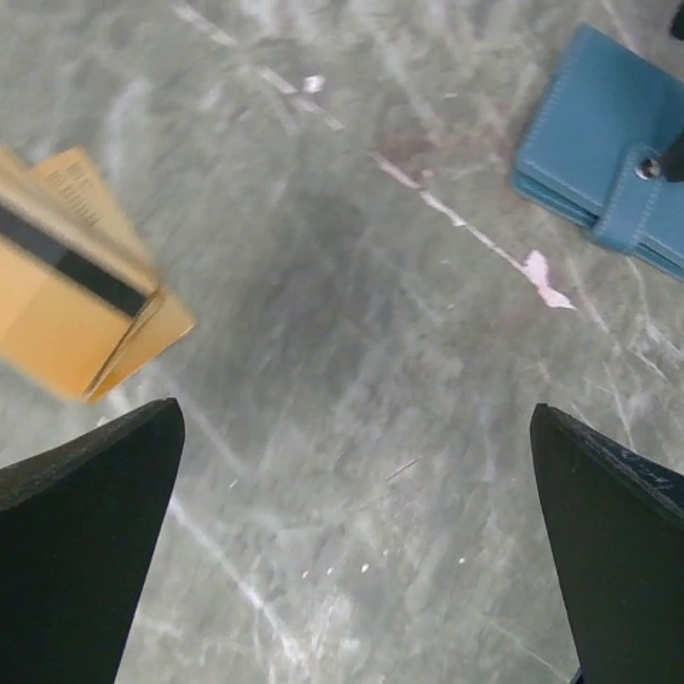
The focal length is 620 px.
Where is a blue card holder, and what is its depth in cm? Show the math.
Location: (617, 107)
Edges: (590, 234), (682, 85)
Size in pixels = sqrt((682 - 590)^2 + (234 - 85)^2) = 175 px
Physical size: about 7.9 cm
Depth = focal length * physical size / size in pixels = 620 * 7.9 / 175 = 28.0 cm
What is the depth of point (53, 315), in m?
0.231
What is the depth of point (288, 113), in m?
0.257
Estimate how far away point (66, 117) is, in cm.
24.0
